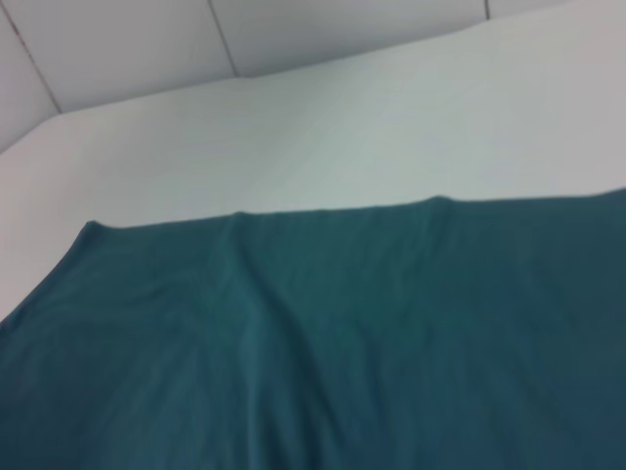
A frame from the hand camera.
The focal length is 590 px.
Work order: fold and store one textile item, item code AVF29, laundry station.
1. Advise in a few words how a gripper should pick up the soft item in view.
Pinch an edge and lift gently.
2. Camera distance of the shirt at (x=342, y=333) (inches)? No need to be exact. Write numbers in words.
fifteen inches
3. What's the distance to the spot at (x=309, y=422) from the camera position (inches)? No need to be exact. Write numbers in words.
thirteen inches
4. distance camera the spot at (x=589, y=95)
Measure in inches. No need to be exact. Write numbers in words.
twenty-two inches
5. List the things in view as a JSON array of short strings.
["dark teal cloth", "white surface", "pale panels with dark seams"]
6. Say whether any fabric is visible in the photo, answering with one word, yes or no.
Yes
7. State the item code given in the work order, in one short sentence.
The item code is AVF29.
8. How far apart are the shirt at (x=342, y=333) and the spot at (x=430, y=398) in real space, point to point (inches)? No need to be exact. Write numbers in words.
three inches
